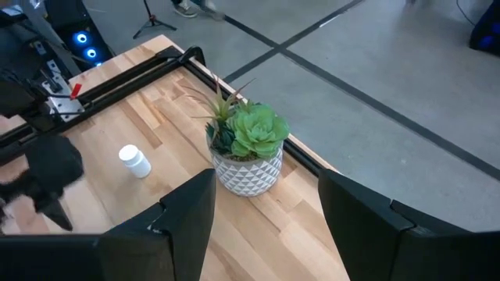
Along the gripper's pointing direction, the plant pot @ x=247, y=178 lies ahead of the fingertips by 28 cm.
